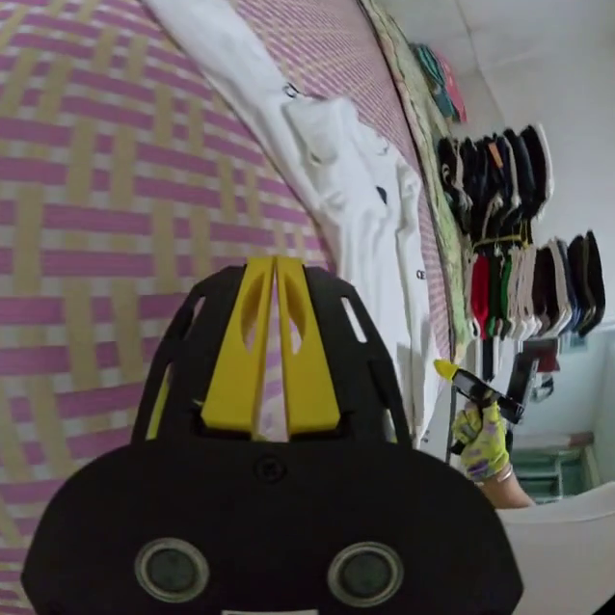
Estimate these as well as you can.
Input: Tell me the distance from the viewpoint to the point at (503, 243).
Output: 4.4 feet
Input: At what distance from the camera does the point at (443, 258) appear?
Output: 3.1 feet
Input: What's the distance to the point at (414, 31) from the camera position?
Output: 4.2 feet
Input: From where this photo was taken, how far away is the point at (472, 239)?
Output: 4.3 feet
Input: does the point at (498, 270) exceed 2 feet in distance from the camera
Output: Yes
